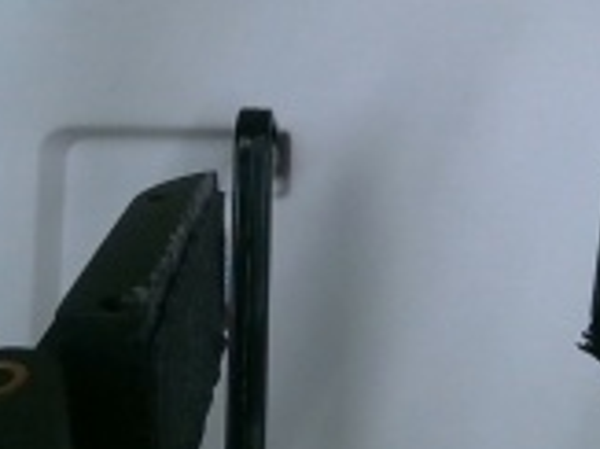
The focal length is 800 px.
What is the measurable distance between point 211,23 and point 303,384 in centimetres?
8.7

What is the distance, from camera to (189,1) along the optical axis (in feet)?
0.620

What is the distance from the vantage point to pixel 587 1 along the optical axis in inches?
7.16

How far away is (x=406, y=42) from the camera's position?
0.185 metres

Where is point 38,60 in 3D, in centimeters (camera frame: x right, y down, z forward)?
(-6.2, -3.9, 19.2)

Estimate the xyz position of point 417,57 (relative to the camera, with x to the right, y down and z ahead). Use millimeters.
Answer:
(28, -39, 184)

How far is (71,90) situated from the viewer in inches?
7.51

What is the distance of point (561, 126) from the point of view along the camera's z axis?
181mm

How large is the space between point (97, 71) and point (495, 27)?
0.094 m

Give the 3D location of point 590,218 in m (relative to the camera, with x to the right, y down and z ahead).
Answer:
(0.067, -0.001, 0.180)

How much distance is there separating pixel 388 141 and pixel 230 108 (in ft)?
0.124

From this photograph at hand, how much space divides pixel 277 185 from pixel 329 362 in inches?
1.66

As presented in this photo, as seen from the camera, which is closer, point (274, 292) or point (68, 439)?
point (68, 439)

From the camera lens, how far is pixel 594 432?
0.586 feet

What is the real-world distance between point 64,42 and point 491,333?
121 millimetres

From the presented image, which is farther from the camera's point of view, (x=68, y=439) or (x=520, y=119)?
(x=520, y=119)

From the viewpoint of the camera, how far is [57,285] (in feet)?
0.635

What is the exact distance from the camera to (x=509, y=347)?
0.180 meters

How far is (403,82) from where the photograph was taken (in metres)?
0.184

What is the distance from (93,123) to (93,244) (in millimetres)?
29
